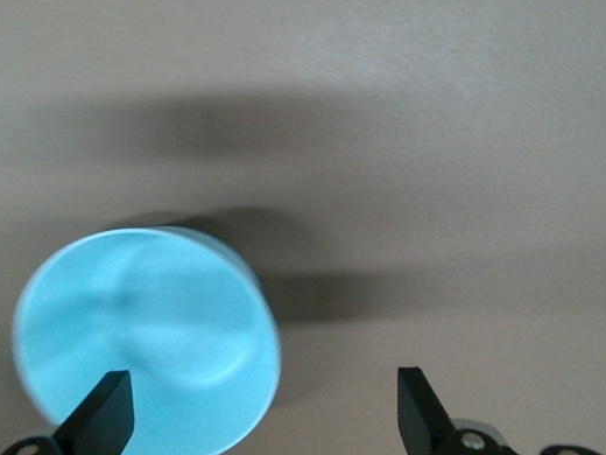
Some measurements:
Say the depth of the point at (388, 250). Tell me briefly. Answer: Roughly 23.8 centimetres.
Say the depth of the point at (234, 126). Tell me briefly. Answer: Roughly 22.3 centimetres.
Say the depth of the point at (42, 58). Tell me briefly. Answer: Roughly 21.8 centimetres.
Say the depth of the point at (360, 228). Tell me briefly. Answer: Roughly 23.5 centimetres.
